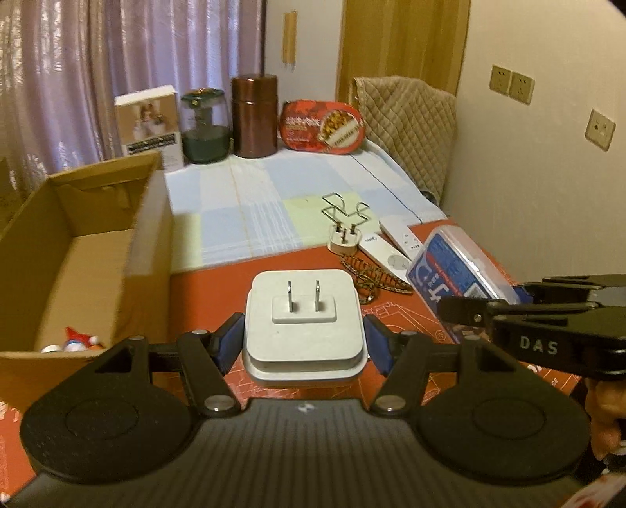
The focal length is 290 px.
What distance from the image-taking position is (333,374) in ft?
0.400

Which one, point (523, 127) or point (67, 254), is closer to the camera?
point (67, 254)

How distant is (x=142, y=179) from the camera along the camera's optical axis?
391mm

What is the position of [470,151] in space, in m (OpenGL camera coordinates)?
(0.596, 0.350, -0.897)

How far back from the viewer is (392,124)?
786 millimetres

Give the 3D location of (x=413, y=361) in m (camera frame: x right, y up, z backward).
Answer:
(0.032, -0.033, -0.078)

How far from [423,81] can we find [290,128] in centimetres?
47.7

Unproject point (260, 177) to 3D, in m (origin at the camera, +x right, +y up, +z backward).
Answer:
(-0.095, 0.148, -0.590)

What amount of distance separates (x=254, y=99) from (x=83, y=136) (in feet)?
4.081

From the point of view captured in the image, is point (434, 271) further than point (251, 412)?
Yes

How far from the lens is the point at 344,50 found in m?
0.659

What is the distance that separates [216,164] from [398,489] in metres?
0.683

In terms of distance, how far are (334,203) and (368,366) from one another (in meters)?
0.322

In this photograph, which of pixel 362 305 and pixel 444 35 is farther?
pixel 444 35

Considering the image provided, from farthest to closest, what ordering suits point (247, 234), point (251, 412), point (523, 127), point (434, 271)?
point (523, 127), point (247, 234), point (434, 271), point (251, 412)

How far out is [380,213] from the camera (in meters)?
0.511

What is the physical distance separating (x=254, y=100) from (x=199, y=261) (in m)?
0.395

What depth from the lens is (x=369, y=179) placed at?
612 mm

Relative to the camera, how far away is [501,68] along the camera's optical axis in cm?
66.0

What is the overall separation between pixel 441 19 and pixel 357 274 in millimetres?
915

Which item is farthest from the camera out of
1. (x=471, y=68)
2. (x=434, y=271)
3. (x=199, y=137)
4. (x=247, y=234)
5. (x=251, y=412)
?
(x=471, y=68)

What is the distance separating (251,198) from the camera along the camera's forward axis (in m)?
0.525

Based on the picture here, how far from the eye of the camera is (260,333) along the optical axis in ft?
0.418
